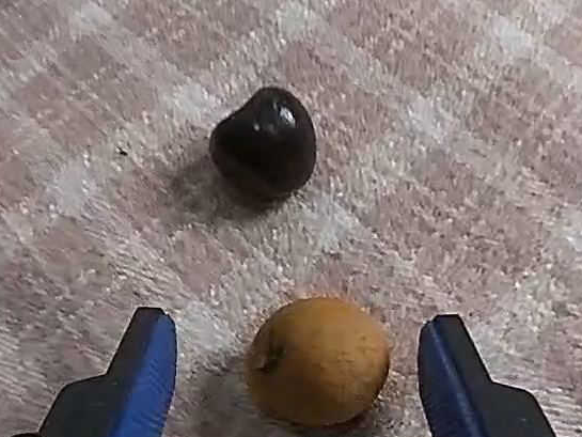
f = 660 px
Input: Tell me the width of the small black round fruit at (265, 145) in the real world. A rough figure will do. Don't use digits.
Output: one inch
Input: How far away from the viewer does the small black round fruit at (265, 145) sit? A rough figure will do. Don't use digits.
Output: six inches
